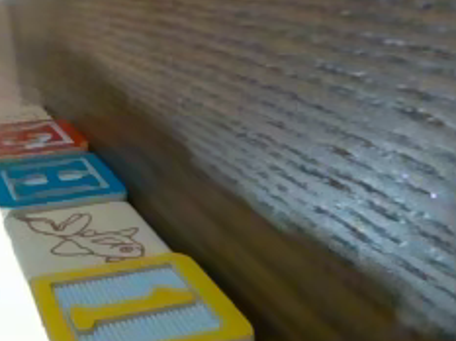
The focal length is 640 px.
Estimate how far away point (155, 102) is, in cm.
12.8
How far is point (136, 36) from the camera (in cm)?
13.3
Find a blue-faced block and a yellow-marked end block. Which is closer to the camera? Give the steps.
Blue-faced block: pixel (51, 181), depth ≈ 15.5 cm
Yellow-marked end block: pixel (136, 312), depth ≈ 10.4 cm
Comparison: 10.4 < 15.5
Closer to the camera: yellow-marked end block
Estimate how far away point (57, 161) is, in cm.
16.6
